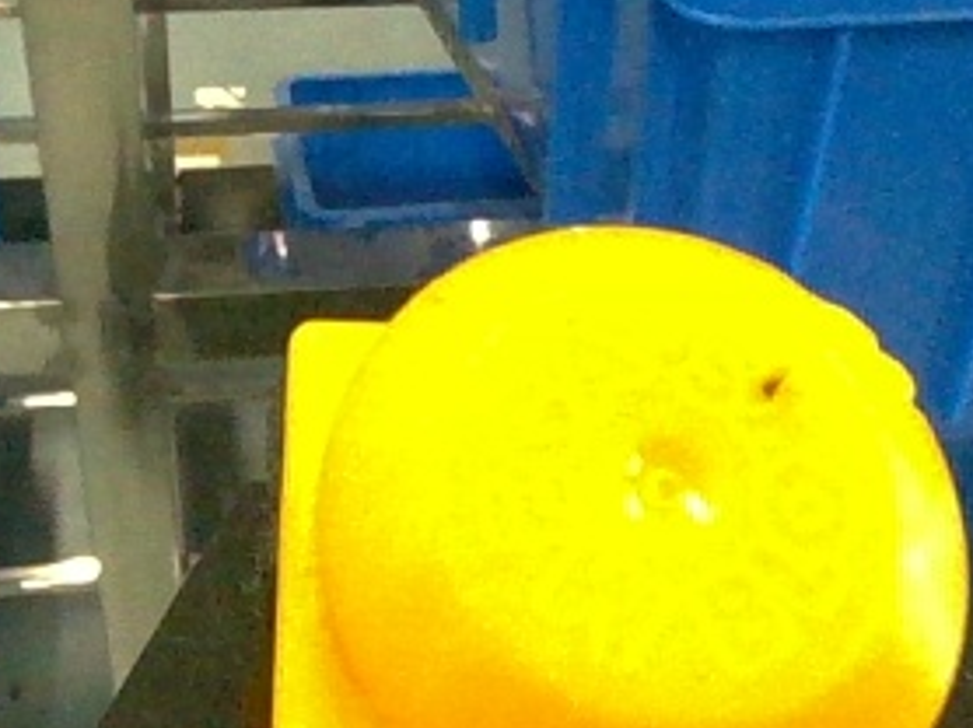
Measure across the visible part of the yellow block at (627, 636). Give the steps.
Physical span ~ 3.5 cm
Endpoints: (276, 620), (961, 652)
Span in the image = sqrt((961 - 276)**2 + (652 - 620)**2) = 686 px
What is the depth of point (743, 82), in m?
0.382
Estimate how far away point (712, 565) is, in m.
0.061
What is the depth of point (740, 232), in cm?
41.0
